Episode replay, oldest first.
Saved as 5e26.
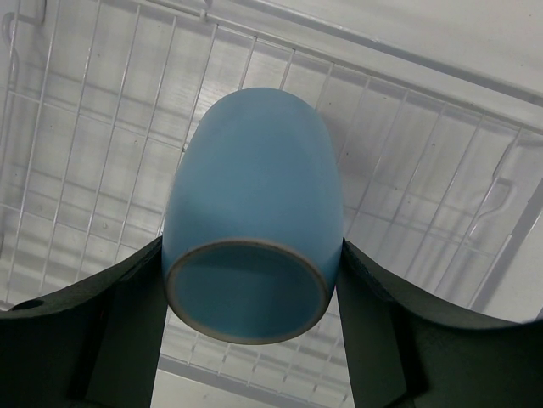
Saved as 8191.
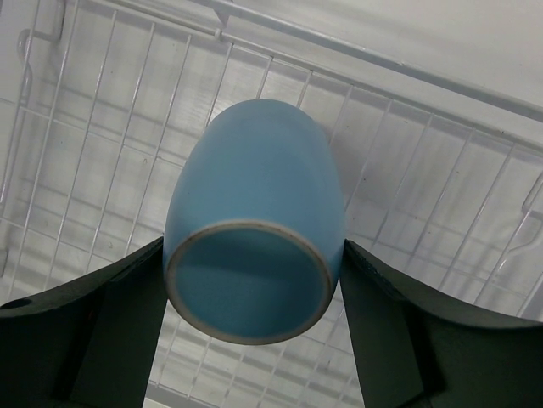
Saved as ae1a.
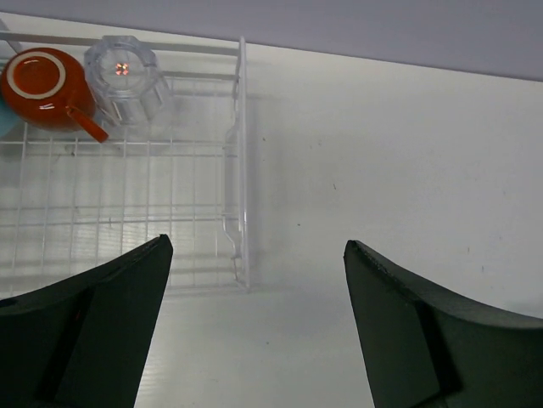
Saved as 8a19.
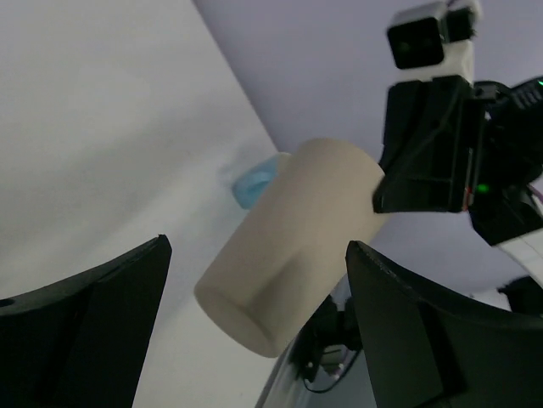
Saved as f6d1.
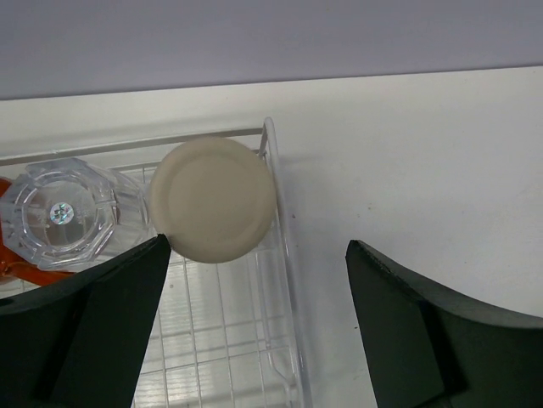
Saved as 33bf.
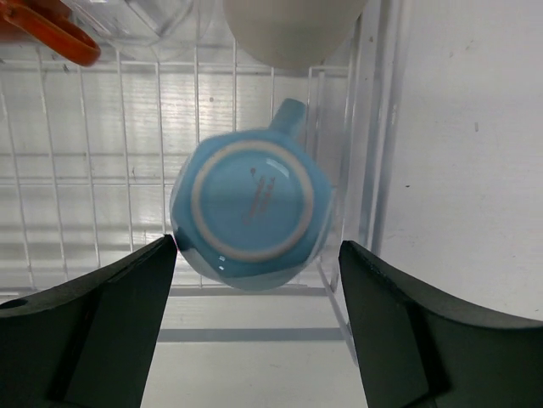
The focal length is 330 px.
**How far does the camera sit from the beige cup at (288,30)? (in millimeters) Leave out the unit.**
153

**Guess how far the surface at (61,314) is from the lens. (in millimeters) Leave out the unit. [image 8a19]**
73

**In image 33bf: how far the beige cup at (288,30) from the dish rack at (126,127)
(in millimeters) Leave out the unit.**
179

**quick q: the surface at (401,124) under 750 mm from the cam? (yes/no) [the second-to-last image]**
Yes

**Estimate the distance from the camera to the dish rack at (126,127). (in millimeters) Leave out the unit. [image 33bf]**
276

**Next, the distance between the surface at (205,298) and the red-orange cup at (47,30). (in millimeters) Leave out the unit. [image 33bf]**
239

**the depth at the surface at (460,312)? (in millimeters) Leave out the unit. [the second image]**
72

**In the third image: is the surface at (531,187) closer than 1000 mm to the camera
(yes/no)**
Yes

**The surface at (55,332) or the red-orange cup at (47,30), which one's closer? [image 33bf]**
surface at (55,332)

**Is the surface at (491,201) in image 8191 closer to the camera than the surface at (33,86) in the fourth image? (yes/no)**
Yes

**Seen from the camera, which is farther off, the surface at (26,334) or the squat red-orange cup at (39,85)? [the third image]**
squat red-orange cup at (39,85)

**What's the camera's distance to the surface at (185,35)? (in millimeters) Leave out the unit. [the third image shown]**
470

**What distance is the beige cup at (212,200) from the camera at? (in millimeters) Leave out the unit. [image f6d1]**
158

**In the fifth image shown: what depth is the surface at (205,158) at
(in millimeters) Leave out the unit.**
159

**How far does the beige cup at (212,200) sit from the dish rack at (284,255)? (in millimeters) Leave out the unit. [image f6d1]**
189

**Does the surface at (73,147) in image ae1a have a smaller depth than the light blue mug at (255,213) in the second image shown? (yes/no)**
No

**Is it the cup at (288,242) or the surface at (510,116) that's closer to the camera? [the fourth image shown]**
cup at (288,242)

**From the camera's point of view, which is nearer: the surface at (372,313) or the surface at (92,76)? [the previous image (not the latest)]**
surface at (372,313)

